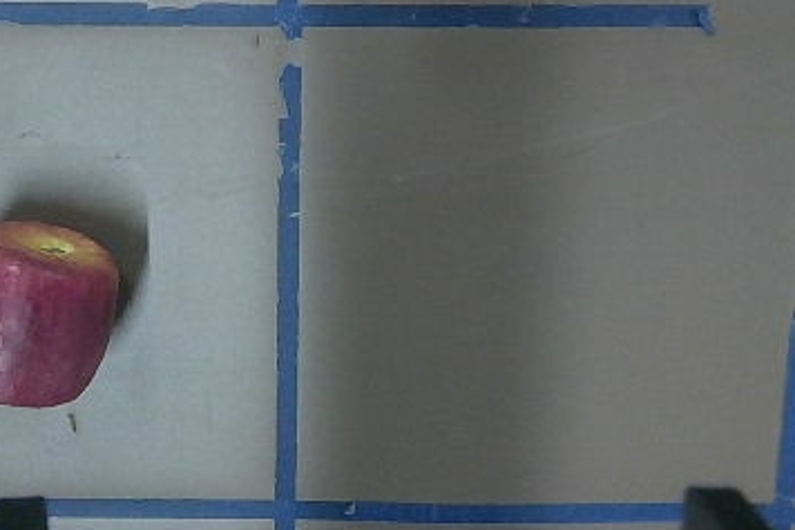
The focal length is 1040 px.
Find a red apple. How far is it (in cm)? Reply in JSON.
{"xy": [21, 327], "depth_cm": 41.5}
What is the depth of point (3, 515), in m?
0.139
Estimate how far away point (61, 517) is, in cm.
50.4
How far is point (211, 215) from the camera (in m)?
0.475
